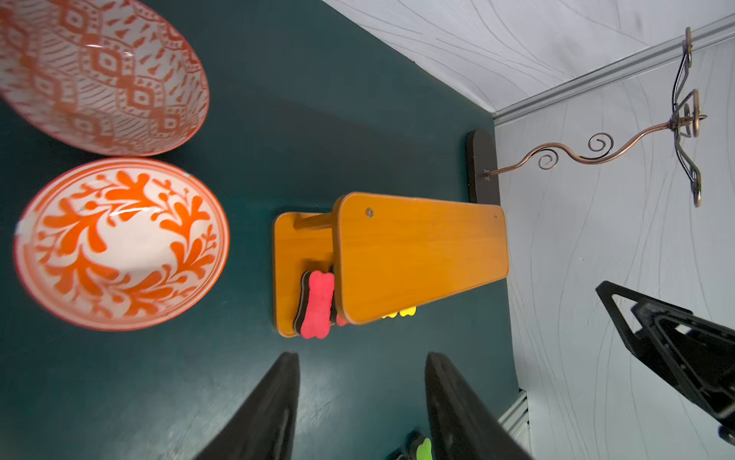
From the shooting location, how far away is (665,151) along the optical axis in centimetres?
51.7

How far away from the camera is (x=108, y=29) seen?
20.3 centimetres

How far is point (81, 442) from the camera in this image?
19.6 cm

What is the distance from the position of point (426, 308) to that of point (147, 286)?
1.311ft

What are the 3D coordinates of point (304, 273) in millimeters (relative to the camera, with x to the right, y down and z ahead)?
(-71, 58, 312)

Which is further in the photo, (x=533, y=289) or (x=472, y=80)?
(x=533, y=289)

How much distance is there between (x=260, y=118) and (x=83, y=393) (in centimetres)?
27.9

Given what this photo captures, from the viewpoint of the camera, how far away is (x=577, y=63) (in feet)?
1.84

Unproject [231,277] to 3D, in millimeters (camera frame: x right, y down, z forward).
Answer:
(-138, 54, 272)

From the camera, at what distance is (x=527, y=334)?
2.268ft

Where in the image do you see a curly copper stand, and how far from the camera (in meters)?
(481,159), 0.616 meters

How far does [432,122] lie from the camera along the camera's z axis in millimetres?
536

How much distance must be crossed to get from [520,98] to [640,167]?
0.30 m

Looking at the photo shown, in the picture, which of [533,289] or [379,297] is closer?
[379,297]

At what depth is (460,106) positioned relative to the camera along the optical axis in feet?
2.03

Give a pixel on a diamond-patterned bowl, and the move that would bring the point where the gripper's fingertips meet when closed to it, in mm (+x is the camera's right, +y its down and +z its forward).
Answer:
(100, 71), offset (-218, -167, 117)

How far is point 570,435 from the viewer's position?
2.041 ft

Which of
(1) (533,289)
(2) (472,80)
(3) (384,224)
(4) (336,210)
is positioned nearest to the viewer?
(4) (336,210)

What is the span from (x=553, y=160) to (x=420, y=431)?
0.65 metres
